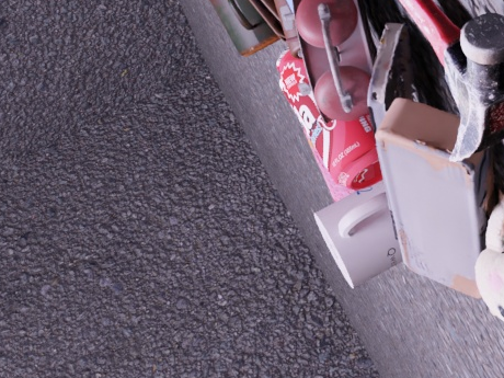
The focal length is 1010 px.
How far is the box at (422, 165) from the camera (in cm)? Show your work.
Edge pixels: (405, 24), (455, 290)
True size ≈ 20.2 cm
Apparent size = √((455 − 405)² + (290 − 24)²) = 271 px
Distance = focal length × true size / apparent size = 1010 × 20.2 / 271 = 75.3 cm
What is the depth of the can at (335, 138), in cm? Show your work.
Edge pixels: (288, 52), (356, 192)
True size ≈ 14.6 cm
Apparent size = √((356 − 288)² + (192 − 52)²) = 156 px
Distance = focal length × true size / apparent size = 1010 × 14.6 / 156 = 94.5 cm
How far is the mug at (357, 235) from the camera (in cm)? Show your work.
Edge pixels: (346, 196), (382, 273)
True size ≈ 8.3 cm
Apparent size = √((382 − 346)² + (273 − 196)²) = 85 px
Distance = focal length × true size / apparent size = 1010 × 8.3 / 85 = 98.6 cm
